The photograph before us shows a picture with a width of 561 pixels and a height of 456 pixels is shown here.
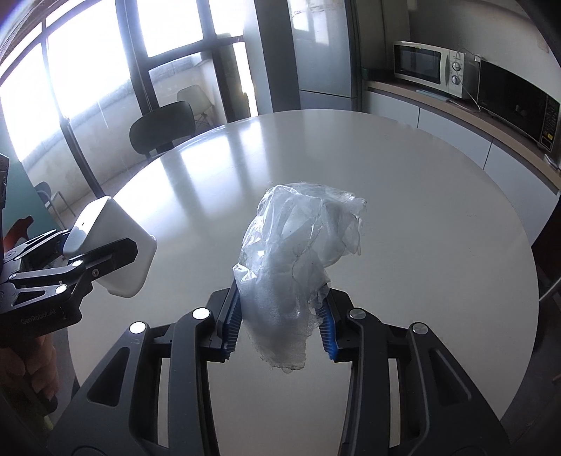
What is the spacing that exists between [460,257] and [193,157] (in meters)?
0.496

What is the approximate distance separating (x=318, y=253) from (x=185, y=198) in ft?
0.923

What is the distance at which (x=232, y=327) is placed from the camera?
0.079m

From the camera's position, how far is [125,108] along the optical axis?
71.49 inches

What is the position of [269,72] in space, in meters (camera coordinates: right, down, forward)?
(-0.070, -1.109, 1.327)

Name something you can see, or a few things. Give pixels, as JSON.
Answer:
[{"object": "crumpled clear plastic bag", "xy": [294, 253]}]

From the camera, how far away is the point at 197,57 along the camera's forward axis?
4.691ft

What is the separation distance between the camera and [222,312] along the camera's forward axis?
81 millimetres

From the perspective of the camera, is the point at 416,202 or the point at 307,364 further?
the point at 416,202

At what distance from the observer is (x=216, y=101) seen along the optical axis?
1953 mm

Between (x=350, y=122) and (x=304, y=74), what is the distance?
1061 millimetres

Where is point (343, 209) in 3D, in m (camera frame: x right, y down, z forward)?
(0.027, -0.005, 0.089)

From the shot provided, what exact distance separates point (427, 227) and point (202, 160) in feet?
1.339

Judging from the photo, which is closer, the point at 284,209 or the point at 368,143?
the point at 284,209

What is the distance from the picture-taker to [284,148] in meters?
0.391

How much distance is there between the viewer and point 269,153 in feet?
1.249

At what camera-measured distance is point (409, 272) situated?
6.89 inches

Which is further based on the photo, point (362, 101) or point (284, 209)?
point (362, 101)
